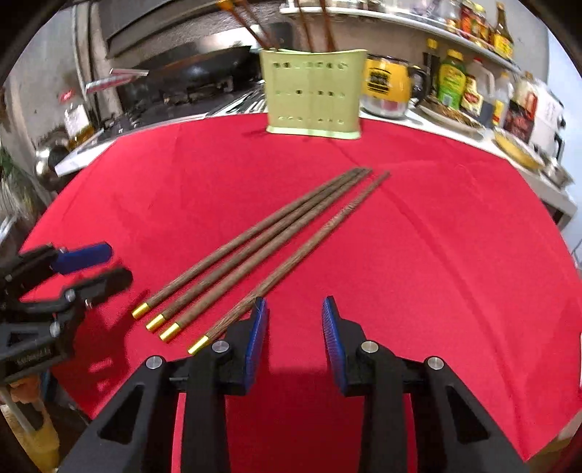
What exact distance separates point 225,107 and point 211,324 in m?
0.52

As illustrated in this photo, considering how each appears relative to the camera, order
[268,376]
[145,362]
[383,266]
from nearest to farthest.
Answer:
[145,362] < [268,376] < [383,266]

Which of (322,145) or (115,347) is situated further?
(322,145)

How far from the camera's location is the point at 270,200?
0.650 feet

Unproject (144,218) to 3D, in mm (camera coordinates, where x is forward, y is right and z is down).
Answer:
(195, -155, -32)

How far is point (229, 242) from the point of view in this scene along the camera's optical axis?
163mm

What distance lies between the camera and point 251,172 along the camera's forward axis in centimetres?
23.1

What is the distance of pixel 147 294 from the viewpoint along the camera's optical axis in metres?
0.14

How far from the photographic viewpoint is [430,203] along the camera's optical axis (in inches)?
7.51

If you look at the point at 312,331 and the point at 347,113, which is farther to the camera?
the point at 347,113

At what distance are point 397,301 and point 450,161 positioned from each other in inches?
10.23

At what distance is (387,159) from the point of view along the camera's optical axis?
0.804ft

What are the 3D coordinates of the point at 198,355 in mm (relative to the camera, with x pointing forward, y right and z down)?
(71, -35, 39)

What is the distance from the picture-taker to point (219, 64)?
16.49 inches

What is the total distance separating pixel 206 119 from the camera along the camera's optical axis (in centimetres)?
38.3

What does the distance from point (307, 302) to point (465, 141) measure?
1.564 ft

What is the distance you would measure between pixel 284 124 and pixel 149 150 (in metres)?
0.25

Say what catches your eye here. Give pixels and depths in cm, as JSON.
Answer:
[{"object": "green holder", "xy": [313, 95], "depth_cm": 24.3}, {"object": "worktop", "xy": [437, 255], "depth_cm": 15.2}]
